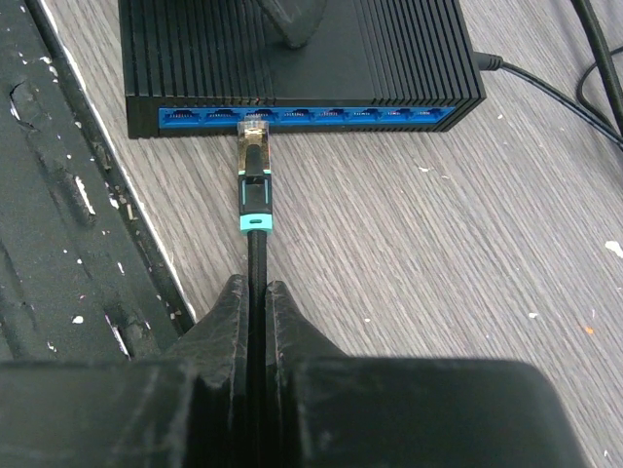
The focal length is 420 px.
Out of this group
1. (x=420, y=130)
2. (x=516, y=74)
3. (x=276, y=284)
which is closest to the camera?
(x=276, y=284)

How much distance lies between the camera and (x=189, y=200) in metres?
0.152

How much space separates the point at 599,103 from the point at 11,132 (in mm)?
279

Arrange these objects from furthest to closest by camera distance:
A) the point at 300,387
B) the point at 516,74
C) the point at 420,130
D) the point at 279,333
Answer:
1. the point at 516,74
2. the point at 420,130
3. the point at 279,333
4. the point at 300,387

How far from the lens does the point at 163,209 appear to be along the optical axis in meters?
0.148

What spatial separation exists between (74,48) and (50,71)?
0.045 feet

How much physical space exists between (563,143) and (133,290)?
0.701 ft

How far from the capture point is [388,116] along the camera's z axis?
0.174 meters

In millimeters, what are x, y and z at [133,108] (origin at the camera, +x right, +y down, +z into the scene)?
(-59, -42, 135)

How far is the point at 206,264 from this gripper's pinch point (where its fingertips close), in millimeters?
21

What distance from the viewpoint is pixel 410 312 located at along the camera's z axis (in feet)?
0.560

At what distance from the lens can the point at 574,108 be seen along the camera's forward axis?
0.222 metres

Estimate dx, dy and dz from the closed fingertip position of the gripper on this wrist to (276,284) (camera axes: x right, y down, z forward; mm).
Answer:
(8, -4, -14)

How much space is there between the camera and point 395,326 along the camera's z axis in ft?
0.548

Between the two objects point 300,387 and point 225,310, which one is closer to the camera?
point 300,387

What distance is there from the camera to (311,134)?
17.7 cm

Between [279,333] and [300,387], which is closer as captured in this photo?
[300,387]

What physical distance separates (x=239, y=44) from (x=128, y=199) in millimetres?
68

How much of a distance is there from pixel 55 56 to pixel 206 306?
11.1 cm

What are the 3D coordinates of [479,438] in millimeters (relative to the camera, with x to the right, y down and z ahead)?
(12, 15, 32)

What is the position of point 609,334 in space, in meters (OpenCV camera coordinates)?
(0.132, 0.045, 0.200)

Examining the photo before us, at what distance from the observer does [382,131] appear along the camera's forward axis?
188 millimetres

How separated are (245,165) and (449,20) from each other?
109 millimetres

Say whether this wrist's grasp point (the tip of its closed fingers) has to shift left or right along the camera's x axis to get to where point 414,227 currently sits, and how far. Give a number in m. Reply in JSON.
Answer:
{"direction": "right", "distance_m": 0.061}

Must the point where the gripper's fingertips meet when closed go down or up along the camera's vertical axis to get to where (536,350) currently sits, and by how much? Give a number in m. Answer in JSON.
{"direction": "down", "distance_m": 0.029}

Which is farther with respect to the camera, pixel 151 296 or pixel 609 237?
pixel 609 237

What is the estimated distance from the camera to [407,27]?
17.3 centimetres
